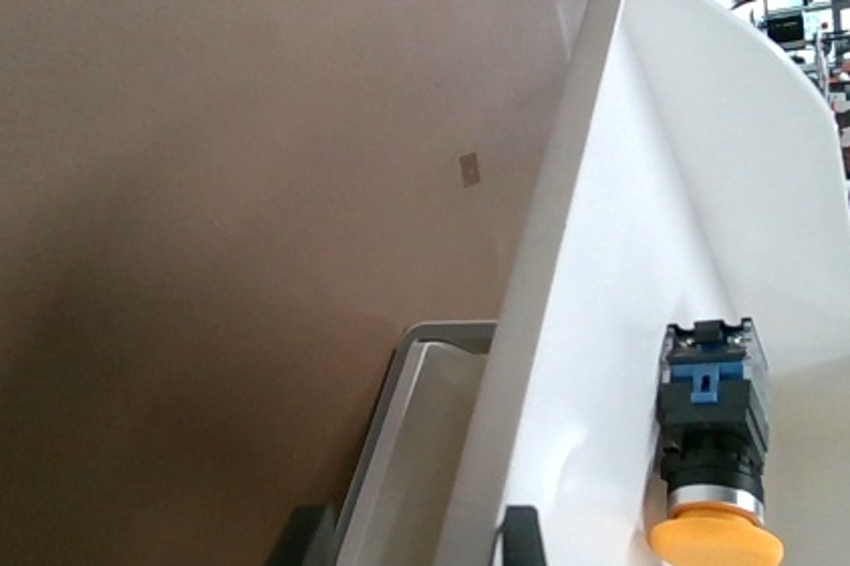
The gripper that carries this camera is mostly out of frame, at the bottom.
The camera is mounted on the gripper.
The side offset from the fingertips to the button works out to 9 cm to the right.
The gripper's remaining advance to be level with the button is 10 cm.
